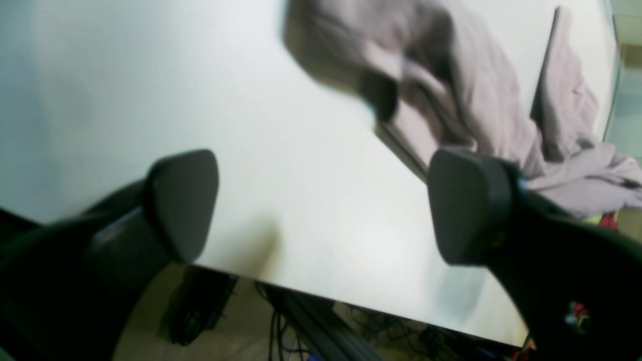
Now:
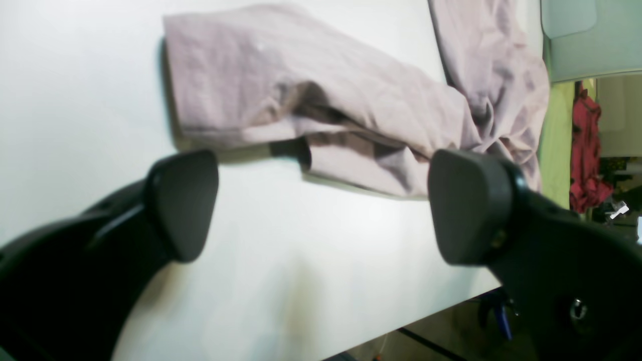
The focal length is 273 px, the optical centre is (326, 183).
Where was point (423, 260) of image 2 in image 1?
[473, 280]
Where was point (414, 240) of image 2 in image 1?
hidden
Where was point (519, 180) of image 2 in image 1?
on the gripper
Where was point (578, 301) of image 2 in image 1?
on the gripper
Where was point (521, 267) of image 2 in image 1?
on the gripper
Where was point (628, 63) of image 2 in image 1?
out of view
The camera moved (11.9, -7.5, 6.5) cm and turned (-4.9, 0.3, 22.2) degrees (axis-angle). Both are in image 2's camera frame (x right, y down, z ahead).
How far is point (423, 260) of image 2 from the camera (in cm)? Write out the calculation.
In image 1: (473, 280)
Lens distortion: small
Without the rotation = (473, 280) rotated by (4.9, -0.3, -22.2) degrees = (490, 194)
Shift in x = 490 - 423 = 67 px
Pixels from centre = 490 - 326 = 164 px
Depth = (focal length * move right - pixels from centre * move ahead) / shift = (273 * 11.9 - 164 * 6.5) / 67 = (3248.7 - 1066) / 67 = 2182.7 / 67 = 32.6 cm
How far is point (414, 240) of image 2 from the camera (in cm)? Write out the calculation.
In image 1: hidden, so can't triangulate
Depth by eye ~ 30.7 cm
